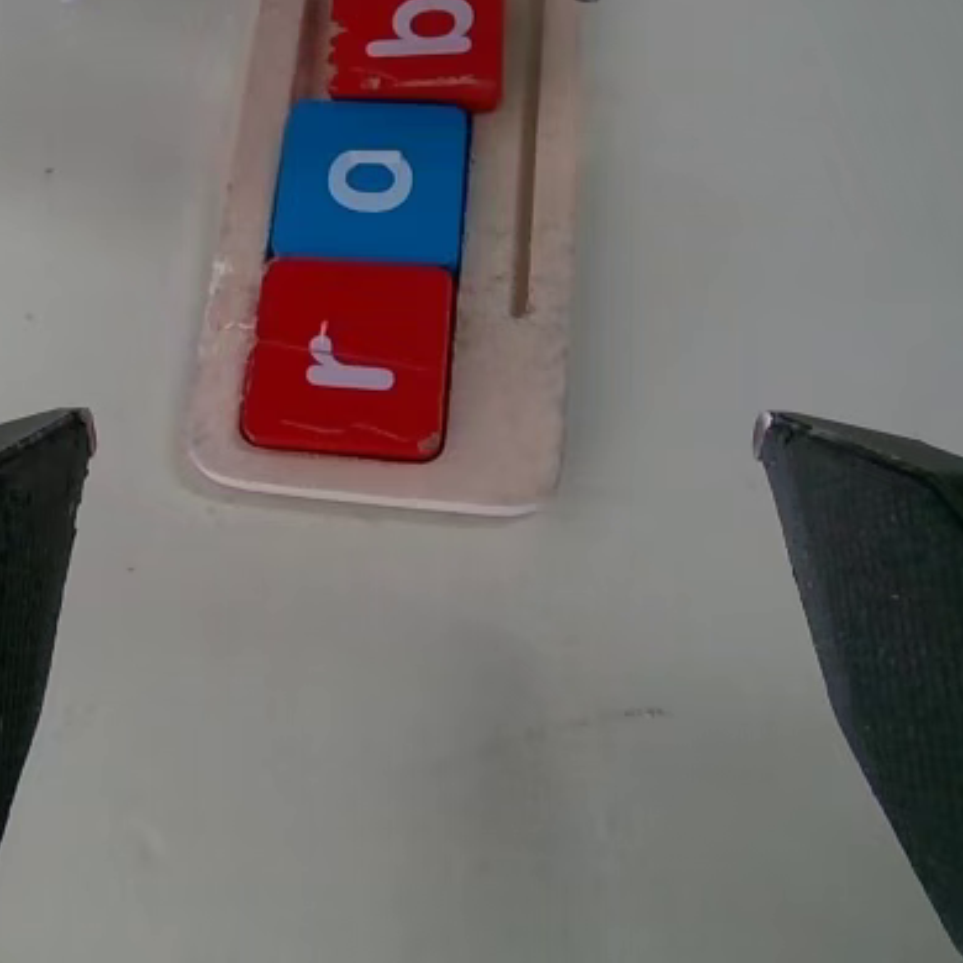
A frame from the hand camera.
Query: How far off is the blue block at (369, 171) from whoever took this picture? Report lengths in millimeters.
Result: 159
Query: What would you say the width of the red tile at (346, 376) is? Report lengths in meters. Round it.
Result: 0.03
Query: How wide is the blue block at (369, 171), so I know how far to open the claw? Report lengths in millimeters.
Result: 31
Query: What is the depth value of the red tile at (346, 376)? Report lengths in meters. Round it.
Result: 0.15
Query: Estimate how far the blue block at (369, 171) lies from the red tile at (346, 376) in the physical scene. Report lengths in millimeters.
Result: 36
